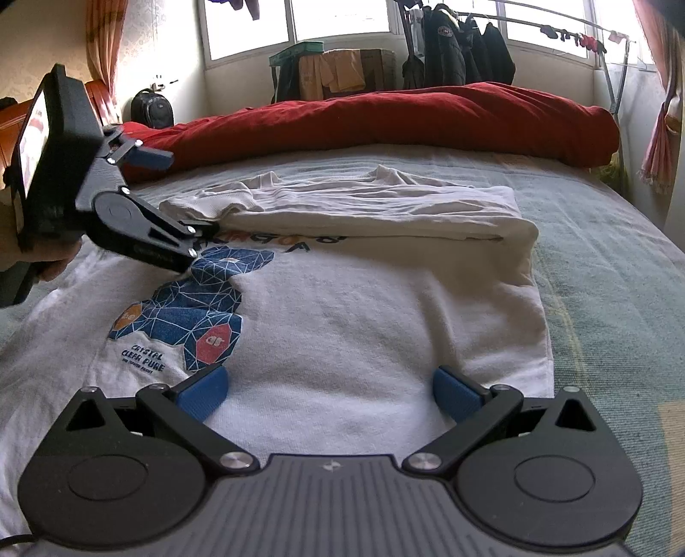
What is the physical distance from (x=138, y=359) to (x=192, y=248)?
0.093 metres

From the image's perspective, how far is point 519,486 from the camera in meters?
0.045

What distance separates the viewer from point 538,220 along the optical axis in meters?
0.267

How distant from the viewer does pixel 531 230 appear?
189 mm

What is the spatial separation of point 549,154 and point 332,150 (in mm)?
462

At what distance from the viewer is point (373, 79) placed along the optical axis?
144.8cm

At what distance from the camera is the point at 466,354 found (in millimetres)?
140

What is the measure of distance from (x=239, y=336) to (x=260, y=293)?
37 mm

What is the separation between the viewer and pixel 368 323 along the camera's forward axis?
0.540 ft

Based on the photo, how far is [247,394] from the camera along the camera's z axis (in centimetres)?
13.5

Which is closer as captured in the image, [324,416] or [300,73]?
[324,416]

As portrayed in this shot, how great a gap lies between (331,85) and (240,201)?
1.576 meters

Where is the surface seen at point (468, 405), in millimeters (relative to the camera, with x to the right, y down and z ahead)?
(45, 37, 95)

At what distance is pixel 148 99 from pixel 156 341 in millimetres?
2061

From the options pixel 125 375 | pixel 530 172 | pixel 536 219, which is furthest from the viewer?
pixel 530 172

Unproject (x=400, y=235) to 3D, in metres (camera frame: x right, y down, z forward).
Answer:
(0.051, -0.045, 0.234)

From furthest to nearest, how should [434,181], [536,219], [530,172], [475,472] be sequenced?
[530,172] → [434,181] → [536,219] → [475,472]

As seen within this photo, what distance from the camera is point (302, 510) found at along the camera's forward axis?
0.043m

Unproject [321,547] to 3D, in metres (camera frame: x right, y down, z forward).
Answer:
(-0.002, 0.037, 0.036)

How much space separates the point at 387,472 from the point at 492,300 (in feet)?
0.479

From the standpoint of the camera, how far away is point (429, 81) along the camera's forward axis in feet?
3.787

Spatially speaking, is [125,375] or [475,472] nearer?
[475,472]

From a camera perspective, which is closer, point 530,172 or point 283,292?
point 283,292
